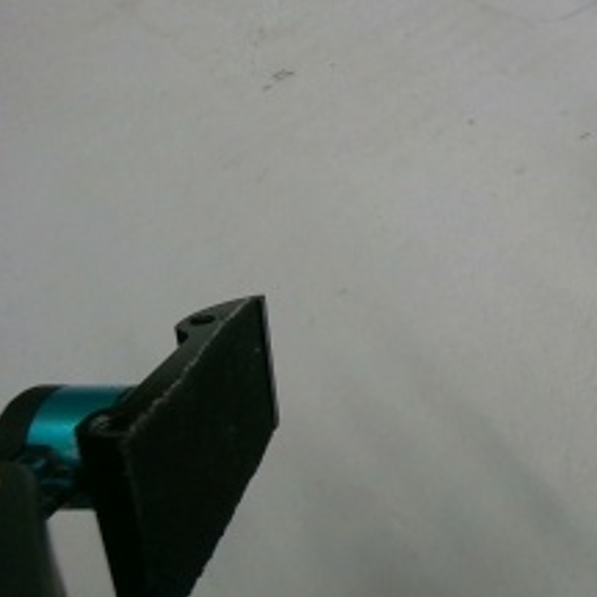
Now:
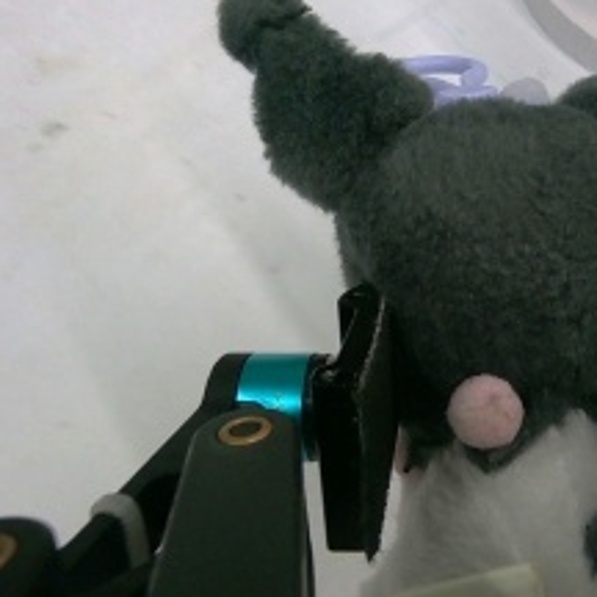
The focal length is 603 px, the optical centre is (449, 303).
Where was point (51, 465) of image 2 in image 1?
[334, 326]
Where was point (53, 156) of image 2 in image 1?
[287, 92]
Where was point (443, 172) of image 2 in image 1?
moved
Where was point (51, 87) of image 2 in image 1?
[273, 46]
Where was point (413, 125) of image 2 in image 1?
moved
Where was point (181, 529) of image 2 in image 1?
on the gripper
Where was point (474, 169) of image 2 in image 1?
moved
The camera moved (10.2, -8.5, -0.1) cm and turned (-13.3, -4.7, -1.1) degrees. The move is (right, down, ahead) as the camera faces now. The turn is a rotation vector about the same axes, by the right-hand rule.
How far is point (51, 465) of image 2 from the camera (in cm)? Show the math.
Match in image 1: (334, 326)
Lens distortion: small
With the camera's turn undone = (334, 326) rotated by (13.3, 4.7, 1.1) degrees = (384, 183)
Parallax in x = 384 - 51 = 333 px
Pixels from centre = 384 - 449 = -65 px
Depth = (focal length · move right - pixels from centre · move ahead) / parallax = (603 · 10.2 - (-65) · (-0.1)) / 333 = (6150.6 - 6.5) / 333 = 6144.1 / 333 = 18.5 cm
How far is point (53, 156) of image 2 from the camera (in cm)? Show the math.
Match in image 1: (287, 92)
Lens distortion: small
With the camera's turn undone = (287, 92) rotated by (13.3, 4.7, 1.1) degrees = (329, -79)
Parallax in x = 329 - 53 = 276 px
Pixels from centre = 329 - 449 = -120 px
Depth = (focal length · move right - pixels from centre · move ahead) / parallax = (603 · 10.2 - (-120) · (-0.1)) / 276 = (6150.6 - 12) / 276 = 6138.6 / 276 = 22.2 cm
